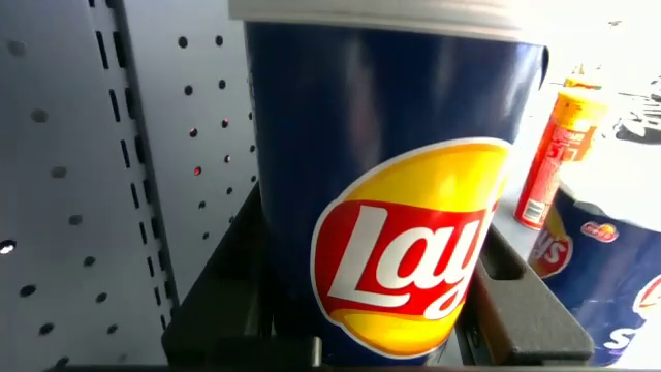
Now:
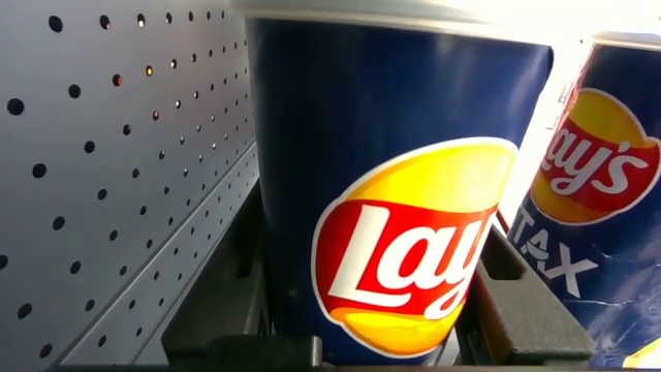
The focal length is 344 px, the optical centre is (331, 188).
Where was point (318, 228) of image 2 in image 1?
on the gripper
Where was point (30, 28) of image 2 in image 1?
hidden
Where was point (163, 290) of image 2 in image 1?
hidden
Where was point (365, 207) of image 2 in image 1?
moved
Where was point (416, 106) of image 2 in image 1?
on the gripper
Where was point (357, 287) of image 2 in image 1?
moved
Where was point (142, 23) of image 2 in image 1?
hidden
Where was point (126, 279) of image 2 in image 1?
hidden
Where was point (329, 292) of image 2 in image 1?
moved
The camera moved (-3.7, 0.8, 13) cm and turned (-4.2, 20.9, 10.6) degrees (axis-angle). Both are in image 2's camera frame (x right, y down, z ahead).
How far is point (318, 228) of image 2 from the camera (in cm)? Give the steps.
Same point in image 1: it moves with the camera, so can't triangulate
Depth by eye ≈ 6.0 cm
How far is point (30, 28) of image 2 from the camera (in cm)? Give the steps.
Same point in image 1: hidden, so can't triangulate
Depth by eye ≈ 14.2 cm
